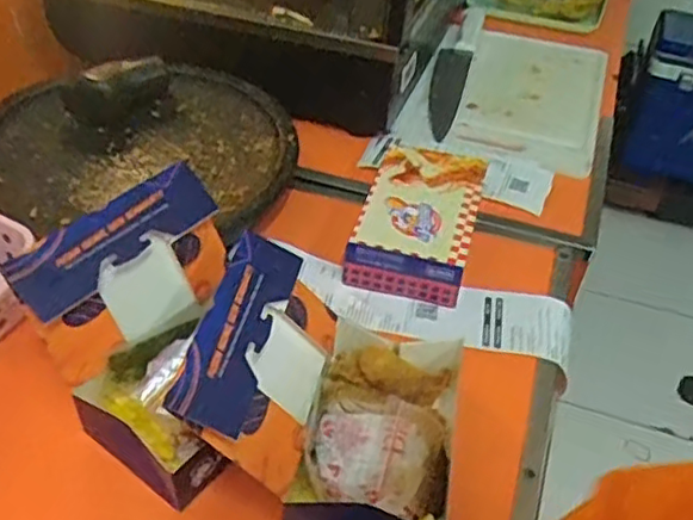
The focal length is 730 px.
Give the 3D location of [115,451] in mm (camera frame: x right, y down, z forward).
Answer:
(-174, 144, 548)

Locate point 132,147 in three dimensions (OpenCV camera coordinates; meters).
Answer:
(-0.242, -0.128, 0.825)

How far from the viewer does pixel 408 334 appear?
0.672 m

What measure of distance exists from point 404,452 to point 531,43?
2.619 feet

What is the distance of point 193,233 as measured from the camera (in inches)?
24.04

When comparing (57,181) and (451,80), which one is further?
(451,80)

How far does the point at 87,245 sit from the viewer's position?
0.544 m

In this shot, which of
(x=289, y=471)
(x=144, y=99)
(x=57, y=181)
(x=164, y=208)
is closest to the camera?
(x=289, y=471)

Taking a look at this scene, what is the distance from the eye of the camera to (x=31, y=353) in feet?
1.786

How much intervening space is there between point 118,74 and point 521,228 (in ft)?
1.608

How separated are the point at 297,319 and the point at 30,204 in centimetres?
33.8

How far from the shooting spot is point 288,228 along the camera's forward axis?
82.7 cm

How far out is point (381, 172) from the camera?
762 mm

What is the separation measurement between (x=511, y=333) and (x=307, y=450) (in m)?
0.252

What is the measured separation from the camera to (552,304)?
712mm

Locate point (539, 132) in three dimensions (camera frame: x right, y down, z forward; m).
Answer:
(0.251, -0.165, 0.963)

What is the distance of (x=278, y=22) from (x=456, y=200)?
323 millimetres

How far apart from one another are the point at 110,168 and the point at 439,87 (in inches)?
17.41

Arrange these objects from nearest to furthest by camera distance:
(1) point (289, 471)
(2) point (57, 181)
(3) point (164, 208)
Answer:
(1) point (289, 471) → (3) point (164, 208) → (2) point (57, 181)

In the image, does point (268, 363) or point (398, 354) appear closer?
point (268, 363)

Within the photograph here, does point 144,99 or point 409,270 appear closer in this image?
point 409,270

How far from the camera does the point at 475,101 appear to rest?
98.1 cm

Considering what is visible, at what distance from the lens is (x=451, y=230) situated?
2.304 ft
